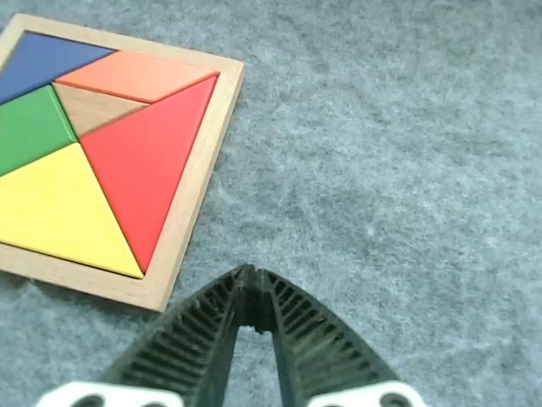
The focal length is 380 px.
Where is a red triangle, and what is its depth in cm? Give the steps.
Position in the image: (139, 162)
Edges: (82, 137), (181, 174)
Size in the image = √((181 − 82)² + (174 − 137)²) = 106 px
True size ≈ 4.7 cm
Depth = focal length × true size ÷ size in the image = 380 × 4.7 ÷ 106 = 16.8 cm
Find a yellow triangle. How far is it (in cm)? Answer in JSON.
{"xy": [60, 213], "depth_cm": 15.3}
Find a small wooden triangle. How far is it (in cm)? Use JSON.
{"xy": [88, 109], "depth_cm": 17.0}
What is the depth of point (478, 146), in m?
0.182
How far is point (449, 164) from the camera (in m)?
0.177
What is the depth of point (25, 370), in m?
0.141
